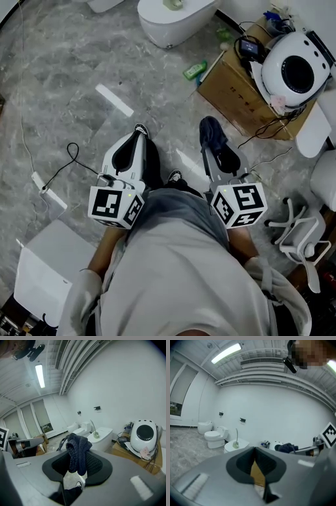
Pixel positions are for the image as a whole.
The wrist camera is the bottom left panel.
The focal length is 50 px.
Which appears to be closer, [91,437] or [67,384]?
[91,437]

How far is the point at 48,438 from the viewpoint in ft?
8.421

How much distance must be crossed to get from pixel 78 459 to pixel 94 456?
34 mm

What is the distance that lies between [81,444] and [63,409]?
3.298 meters

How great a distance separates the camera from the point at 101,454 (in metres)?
0.074

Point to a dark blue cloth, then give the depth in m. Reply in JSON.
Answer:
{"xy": [78, 449], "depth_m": 0.085}

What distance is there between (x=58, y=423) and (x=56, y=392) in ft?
6.577

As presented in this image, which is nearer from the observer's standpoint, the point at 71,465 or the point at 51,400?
the point at 71,465

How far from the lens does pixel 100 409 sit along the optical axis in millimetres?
1394

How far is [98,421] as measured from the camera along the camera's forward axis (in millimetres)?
1671

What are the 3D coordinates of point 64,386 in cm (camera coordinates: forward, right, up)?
(206.6, -92.8, 192.3)

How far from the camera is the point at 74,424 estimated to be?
267.9cm

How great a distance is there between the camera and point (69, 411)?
10.509 ft

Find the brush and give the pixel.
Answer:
(94, 430)

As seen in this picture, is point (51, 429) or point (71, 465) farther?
point (51, 429)

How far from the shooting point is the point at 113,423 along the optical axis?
1.216 m

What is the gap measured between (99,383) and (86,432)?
1572 mm

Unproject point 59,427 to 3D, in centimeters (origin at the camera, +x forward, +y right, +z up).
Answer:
(294.0, -152.6, -30.6)

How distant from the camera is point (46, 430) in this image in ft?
8.446
